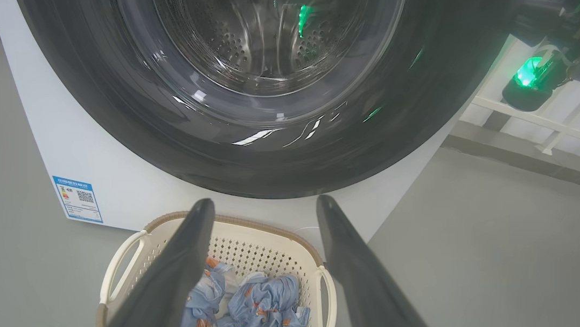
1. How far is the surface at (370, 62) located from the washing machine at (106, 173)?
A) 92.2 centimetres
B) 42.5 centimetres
B
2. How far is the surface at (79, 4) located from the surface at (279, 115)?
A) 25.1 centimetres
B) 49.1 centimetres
A
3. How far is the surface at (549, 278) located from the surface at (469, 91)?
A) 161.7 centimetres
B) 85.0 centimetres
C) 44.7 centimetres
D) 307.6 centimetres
B
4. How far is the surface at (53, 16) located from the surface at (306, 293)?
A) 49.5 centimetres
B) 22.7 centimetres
A
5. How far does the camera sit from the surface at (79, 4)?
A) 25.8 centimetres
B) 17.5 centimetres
A
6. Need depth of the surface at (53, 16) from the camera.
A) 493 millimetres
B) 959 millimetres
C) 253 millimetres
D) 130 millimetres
C
